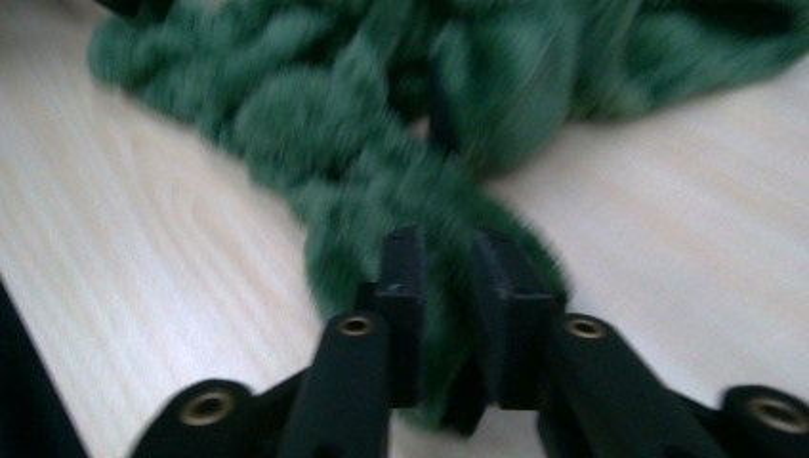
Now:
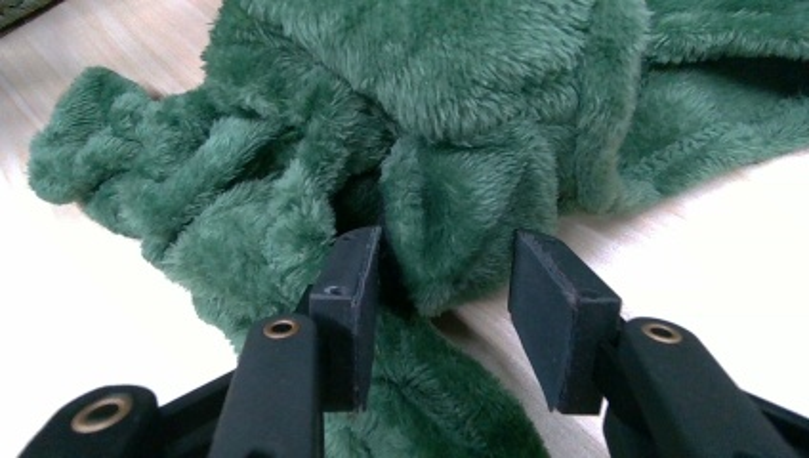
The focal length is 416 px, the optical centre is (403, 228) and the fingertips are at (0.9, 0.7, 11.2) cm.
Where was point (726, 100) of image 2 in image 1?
[707, 35]
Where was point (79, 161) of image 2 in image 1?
[140, 48]
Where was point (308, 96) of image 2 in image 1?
out of view
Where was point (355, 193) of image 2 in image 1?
[406, 81]
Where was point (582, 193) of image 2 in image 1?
[592, 80]
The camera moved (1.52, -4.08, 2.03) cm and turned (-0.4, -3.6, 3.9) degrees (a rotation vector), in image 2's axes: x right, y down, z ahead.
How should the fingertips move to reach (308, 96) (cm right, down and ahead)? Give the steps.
Same point in image 1: out of view, so can't triangulate
Depth by eye ≈ 12.2 cm
Right of the camera = (x − centre x) × depth ÷ focal length = (308 − 403) × 12.2 ÷ 416 = -2.8 cm
Down from the camera = (y − centre y) × depth ÷ focal length = (96 − 228) × 12.2 ÷ 416 = -3.9 cm
Offset = (right, down, depth) − fingertips = (-2.8, -3.9, 12.2) − (0.9, 0.7, 11.2) = (-3.7, -4.6, 1.0) cm
Would closing now pinch that exact spot? no
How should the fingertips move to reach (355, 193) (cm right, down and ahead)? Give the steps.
Same point in image 1: (406, 81)
Lens distortion: small
Without the rotation = (406, 81) rotated by (0.4, 3.6, -3.9) degrees = (422, 77)
Disparity in y = 77 − 193 = -116 px
Pixels from centre = 77 − 228 = -151 px
Depth = (focal length × move down − pixels from centre × move ahead) ÷ disparity = (416 × (-4.08) − (-151) × 2.03) ÷ (-116) = (-1697.28 − (-306.53)) ÷ (-116) = -1390.75 ÷ (-116) = 12.0 cm
Right of the camera = (x − centre x) × depth ÷ focal length = (355 − 403) × 12.0 ÷ 416 = -1.4 cm
Down from the camera = (y − centre y) × depth ÷ focal length = (193 − 228) × 12.0 ÷ 416 = -1.0 cm
Offset = (right, down, depth) − fingertips = (-1.4, -1.0, 12.0) − (0.9, 0.7, 11.2) = (-2.3, -1.7, 0.8) cm
Would closing now pinch that exact spot? maybe
